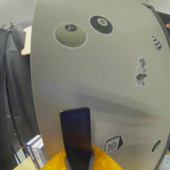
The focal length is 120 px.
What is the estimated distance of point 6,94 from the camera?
0.781 metres

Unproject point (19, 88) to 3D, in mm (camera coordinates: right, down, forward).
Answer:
(-496, 11, 792)

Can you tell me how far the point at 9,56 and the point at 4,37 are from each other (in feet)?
0.839

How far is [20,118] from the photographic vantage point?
0.782 metres

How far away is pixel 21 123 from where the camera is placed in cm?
78.0

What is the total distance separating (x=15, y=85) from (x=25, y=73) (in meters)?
0.132

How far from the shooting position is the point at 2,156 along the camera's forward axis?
0.635m

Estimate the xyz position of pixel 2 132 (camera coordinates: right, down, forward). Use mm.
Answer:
(-679, 415, 703)

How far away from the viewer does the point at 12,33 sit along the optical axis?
847 millimetres

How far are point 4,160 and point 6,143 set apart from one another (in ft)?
0.718

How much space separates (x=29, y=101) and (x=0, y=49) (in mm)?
602

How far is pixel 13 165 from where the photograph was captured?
0.681 meters

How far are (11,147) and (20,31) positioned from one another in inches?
46.75

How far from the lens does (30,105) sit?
0.778 meters

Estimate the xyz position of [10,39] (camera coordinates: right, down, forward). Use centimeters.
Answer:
(-66.8, -52.2, 84.2)

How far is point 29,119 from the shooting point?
77.5 cm

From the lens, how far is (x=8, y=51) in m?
0.824

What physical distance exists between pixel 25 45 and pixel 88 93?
901 millimetres
